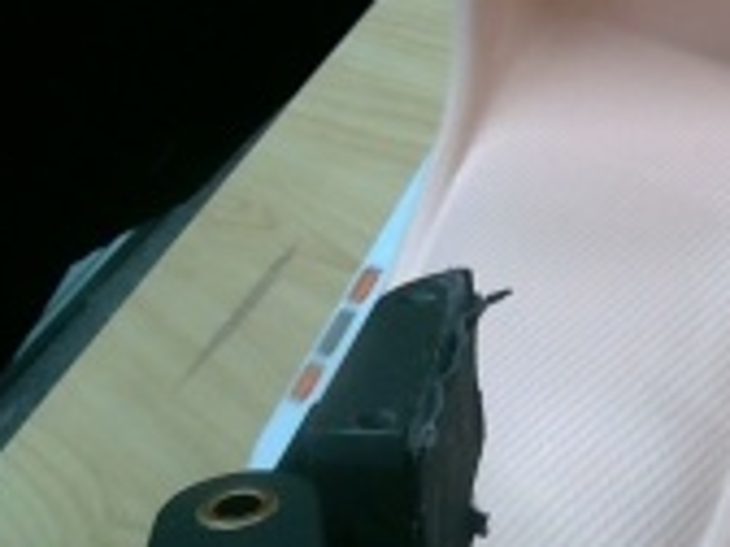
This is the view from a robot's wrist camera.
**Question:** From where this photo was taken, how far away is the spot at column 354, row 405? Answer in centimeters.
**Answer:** 7.9 cm

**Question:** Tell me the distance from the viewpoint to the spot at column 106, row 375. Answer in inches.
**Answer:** 20.6 in

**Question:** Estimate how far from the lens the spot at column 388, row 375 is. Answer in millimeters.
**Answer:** 83 mm

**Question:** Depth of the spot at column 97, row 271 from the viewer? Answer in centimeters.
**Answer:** 149.0 cm

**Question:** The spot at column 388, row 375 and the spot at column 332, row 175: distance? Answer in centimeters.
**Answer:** 44.2 cm

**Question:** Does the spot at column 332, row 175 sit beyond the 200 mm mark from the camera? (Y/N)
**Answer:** Y

